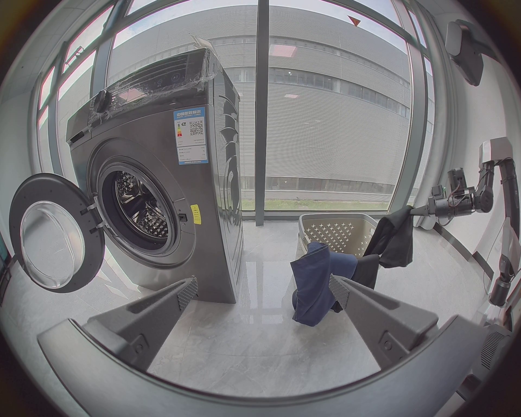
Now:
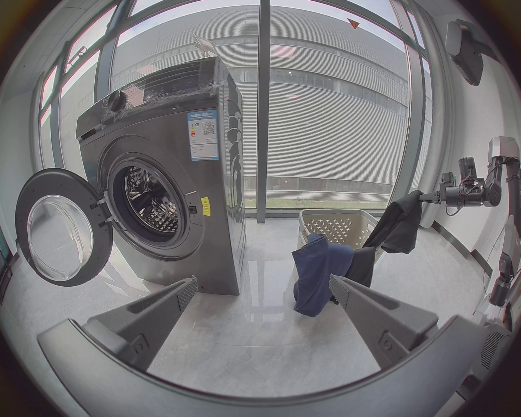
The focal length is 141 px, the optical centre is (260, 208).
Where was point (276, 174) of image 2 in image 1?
[275, 175]
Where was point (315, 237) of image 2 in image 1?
[315, 246]
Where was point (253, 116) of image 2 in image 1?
[251, 115]
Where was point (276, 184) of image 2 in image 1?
[275, 184]
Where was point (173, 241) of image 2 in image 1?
[164, 249]
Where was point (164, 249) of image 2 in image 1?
[156, 256]
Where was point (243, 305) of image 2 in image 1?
[240, 313]
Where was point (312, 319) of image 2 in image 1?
[312, 329]
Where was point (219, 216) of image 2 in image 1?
[211, 223]
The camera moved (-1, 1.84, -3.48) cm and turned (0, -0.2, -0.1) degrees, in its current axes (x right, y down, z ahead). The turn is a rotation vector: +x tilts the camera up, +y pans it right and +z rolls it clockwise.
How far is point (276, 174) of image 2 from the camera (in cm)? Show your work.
Same point in image 1: (275, 175)
Lens distortion: small
With the camera's turn undone = (275, 175) rotated by (0, 0.2, 0.1) degrees = (276, 175)
Disparity in y = 175 − 174 = 1 px, too small to triangulate
Depth by eye ≈ 114.3 cm
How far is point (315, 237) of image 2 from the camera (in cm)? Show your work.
Same point in image 1: (315, 246)
Lens distortion: small
With the camera's turn undone = (315, 246) rotated by (0, 0.2, 0.1) degrees = (316, 246)
Disparity in y = 246 − 237 = 9 px, too small to triangulate
Depth by eye ≈ 42.3 cm
